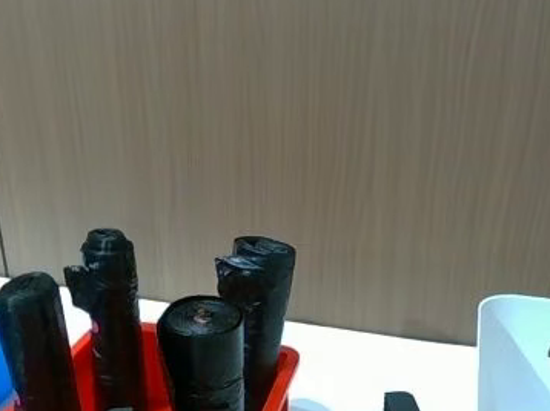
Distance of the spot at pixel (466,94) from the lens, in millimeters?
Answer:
535 mm
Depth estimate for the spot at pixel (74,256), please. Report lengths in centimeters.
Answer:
70.7 cm
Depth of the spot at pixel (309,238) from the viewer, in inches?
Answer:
24.4 in
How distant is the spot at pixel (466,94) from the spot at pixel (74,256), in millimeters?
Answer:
466 mm
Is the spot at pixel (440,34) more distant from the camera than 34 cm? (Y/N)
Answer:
Y
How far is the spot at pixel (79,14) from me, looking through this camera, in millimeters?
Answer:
609 mm
